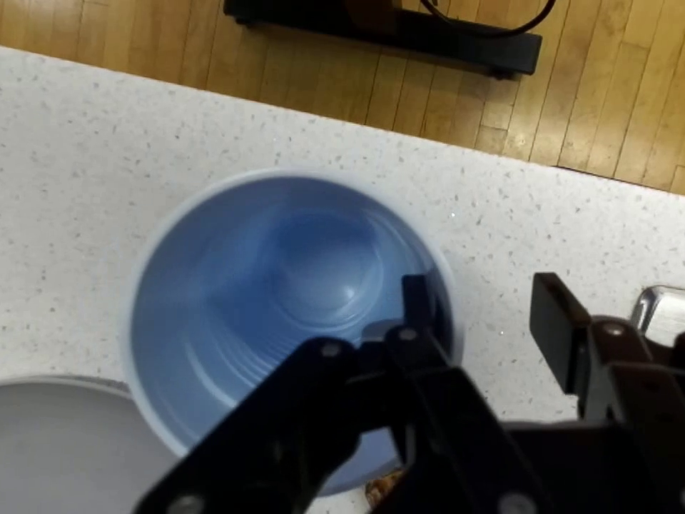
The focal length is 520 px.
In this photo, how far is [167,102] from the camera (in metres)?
0.263

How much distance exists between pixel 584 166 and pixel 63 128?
100.0 cm

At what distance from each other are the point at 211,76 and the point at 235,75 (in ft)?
0.168

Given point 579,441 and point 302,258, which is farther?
point 302,258

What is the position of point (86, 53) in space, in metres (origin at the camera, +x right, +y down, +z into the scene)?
(-0.546, -0.438, 1.164)

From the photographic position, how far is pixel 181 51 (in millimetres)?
1130

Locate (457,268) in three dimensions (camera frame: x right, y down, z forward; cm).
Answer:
(5.7, 0.6, 25.3)

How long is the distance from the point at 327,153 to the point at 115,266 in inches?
4.92

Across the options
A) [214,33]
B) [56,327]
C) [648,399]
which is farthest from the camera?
[214,33]

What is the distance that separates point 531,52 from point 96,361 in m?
0.934

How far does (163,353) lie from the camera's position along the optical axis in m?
0.181

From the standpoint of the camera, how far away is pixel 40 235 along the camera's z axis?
0.284m

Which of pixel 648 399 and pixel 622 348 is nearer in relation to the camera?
pixel 648 399

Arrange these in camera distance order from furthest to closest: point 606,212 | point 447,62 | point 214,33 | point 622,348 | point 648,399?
point 214,33, point 447,62, point 606,212, point 622,348, point 648,399

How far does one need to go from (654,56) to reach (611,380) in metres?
1.132

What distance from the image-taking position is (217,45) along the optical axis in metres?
1.117

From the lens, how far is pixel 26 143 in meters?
0.277

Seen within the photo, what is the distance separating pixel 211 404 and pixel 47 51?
125.1cm

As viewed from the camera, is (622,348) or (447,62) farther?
(447,62)

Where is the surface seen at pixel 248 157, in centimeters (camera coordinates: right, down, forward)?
(-4.6, -4.9, 26.1)

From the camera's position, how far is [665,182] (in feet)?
3.322

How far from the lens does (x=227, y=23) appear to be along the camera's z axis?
1105 mm

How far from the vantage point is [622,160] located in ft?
3.346
